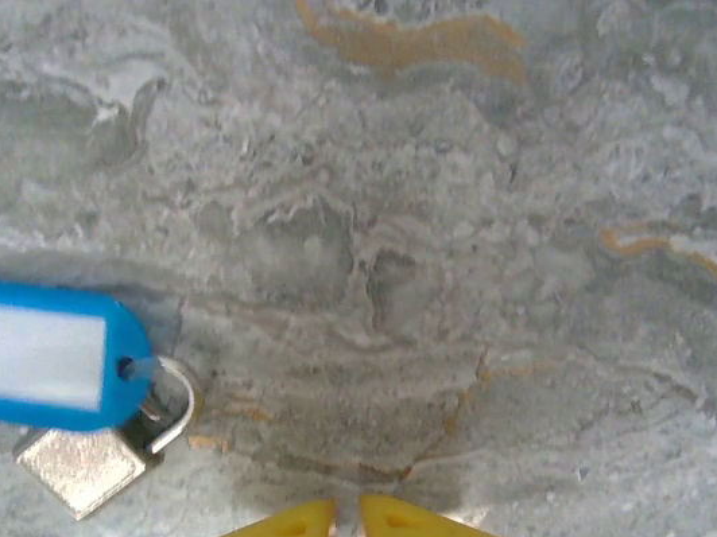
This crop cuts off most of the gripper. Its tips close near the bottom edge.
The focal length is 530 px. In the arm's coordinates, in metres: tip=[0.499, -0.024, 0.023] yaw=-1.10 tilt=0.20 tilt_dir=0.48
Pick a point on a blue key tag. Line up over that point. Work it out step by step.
Blue key tag: at (14, 353)
Where the gripper would land: (347, 510)
Offset right in the picture ≈ -0.054 m
Offset up in the picture ≈ 0.032 m
Picture right, in the arm's axes = (cos(yaw), sin(yaw)) = (cos(-1.10), sin(-1.10)) = (0.454, -0.891)
Picture up, in the arm's axes = (-sin(yaw), cos(yaw)) = (0.891, 0.454)
Move = offset right × picture right + offset up × picture up = -0.054 × (0.454, -0.891) + 0.032 × (0.891, 0.454) = (0.004, 0.063) m
Goal = tip + move = (0.499, -0.024) + (0.004, 0.063) = (0.503, 0.039) m
Distance to move = √(0.004² + 0.063²) = 0.063 m
Already lined up (within 0.02 m)? 0.063 ≥ 0.02, so no
